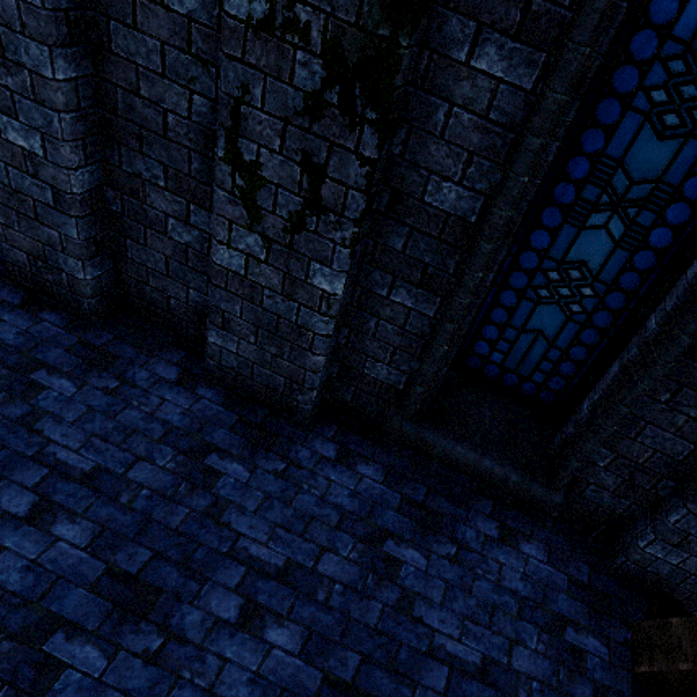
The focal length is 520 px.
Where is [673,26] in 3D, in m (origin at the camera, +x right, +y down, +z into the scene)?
(1.71, -1.66, 2.78)

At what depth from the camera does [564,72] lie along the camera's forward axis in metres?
2.47

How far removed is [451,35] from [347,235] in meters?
1.17

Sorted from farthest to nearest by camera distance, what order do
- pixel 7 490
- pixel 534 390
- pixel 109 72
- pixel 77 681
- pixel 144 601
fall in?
pixel 534 390
pixel 109 72
pixel 7 490
pixel 144 601
pixel 77 681

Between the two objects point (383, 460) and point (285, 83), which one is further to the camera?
point (383, 460)

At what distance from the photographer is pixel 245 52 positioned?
10.0 ft

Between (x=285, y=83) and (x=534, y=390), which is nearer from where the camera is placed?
(x=285, y=83)

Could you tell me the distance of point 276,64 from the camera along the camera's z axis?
9.91 ft

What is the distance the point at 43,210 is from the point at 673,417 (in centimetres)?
486

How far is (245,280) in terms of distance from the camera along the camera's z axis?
154 inches

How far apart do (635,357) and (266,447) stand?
281cm

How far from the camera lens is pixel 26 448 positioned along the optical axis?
3.79 m

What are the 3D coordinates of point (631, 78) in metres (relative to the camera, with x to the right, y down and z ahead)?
(1.59, -1.48, 2.96)

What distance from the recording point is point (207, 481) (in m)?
3.88

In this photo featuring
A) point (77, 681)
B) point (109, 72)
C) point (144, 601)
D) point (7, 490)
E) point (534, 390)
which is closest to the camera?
point (77, 681)

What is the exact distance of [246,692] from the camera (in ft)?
9.39

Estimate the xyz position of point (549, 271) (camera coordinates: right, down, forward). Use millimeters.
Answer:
(1449, -538, 3682)

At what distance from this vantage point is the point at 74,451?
3.85 m

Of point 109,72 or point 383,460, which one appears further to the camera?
point 383,460

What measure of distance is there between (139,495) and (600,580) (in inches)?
143

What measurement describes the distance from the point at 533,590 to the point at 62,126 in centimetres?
466

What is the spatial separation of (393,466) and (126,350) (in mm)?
2481

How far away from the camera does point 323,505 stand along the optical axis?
3.92 meters
